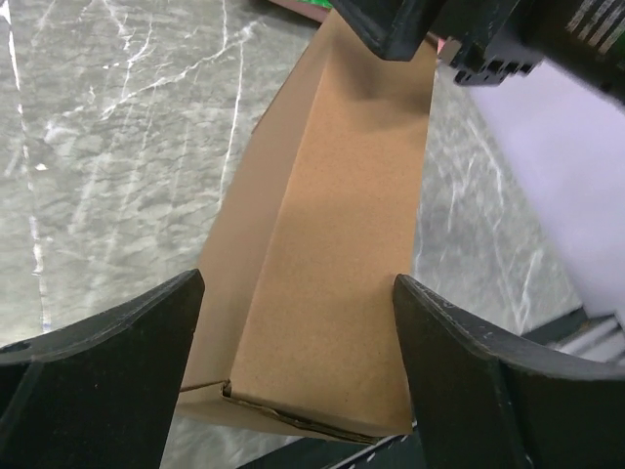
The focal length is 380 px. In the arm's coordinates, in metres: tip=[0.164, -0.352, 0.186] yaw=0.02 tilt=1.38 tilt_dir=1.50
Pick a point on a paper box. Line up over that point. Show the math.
Paper box: at (296, 356)
Going straight down, the gripper lands at: (296, 282)
Offset right in the image ≈ -0.004 m
Offset up in the image ≈ -0.030 m
Image right, in the arm's axes = (cos(yaw), sin(yaw)) = (cos(0.02), sin(0.02)) = (1.000, 0.020)
Image up, in the arm's axes = (-sin(yaw), cos(yaw)) = (-0.020, 1.000)
Move = offset right × image right + offset up × image up = -0.004 × (1.000, 0.020) + (-0.030) × (-0.020, 1.000) = (-0.003, -0.030) m
New position = tip + move = (0.164, -0.352) + (-0.003, -0.030) = (0.161, -0.382) m
Length of the move = √((-0.003)² + (-0.030)²) = 0.030 m
Lined up before moving (within 0.02 m)? 0.030 ≥ 0.02, so no
